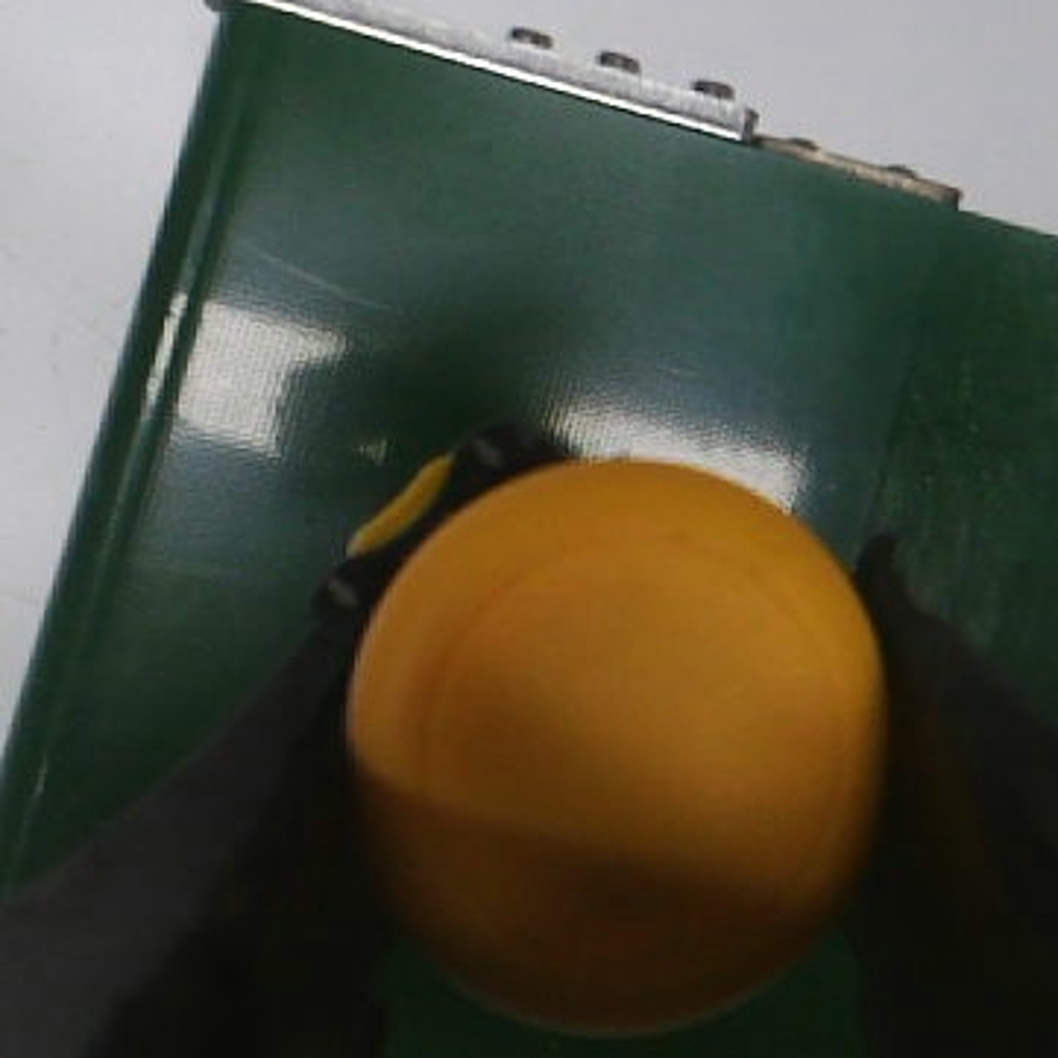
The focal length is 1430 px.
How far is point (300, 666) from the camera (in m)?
0.112
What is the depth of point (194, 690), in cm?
20.2
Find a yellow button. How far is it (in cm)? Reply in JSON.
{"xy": [619, 687], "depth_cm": 10.2}
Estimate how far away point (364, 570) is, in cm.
17.6
